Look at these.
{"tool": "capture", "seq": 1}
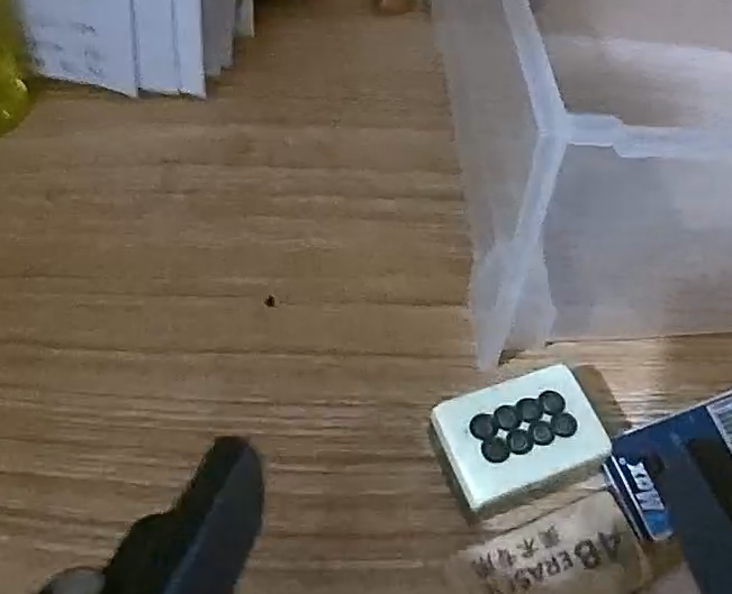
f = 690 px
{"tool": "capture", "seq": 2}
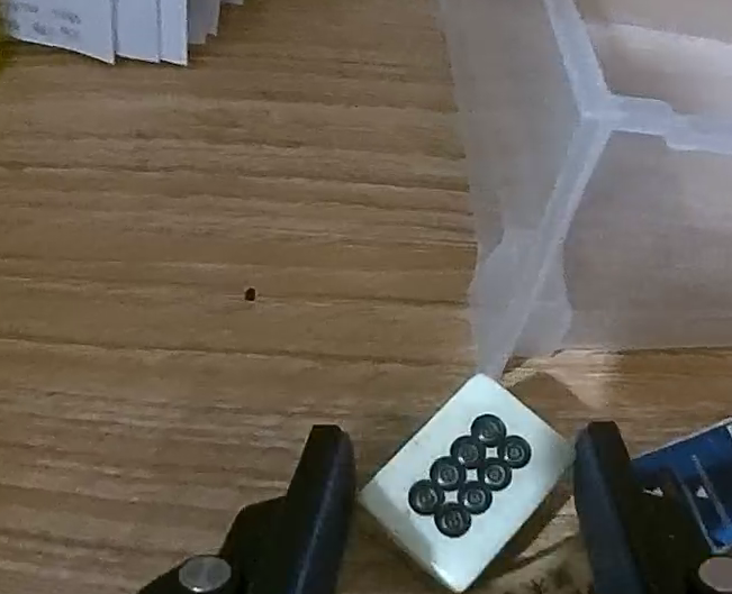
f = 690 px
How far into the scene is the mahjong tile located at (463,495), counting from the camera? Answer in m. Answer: 0.125
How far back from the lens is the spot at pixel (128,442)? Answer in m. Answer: 0.140
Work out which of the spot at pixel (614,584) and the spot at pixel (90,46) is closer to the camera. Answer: spot at pixel (614,584)
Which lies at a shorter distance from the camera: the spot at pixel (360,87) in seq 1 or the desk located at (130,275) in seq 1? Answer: desk located at (130,275) in seq 1
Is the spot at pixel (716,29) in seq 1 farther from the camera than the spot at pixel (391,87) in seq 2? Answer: yes
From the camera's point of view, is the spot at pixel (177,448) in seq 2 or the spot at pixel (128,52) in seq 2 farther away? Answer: spot at pixel (128,52) in seq 2
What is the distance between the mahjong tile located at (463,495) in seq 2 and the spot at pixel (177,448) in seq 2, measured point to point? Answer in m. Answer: 0.060
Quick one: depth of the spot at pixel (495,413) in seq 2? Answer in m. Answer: 0.132
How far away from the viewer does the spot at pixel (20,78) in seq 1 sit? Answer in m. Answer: 0.232
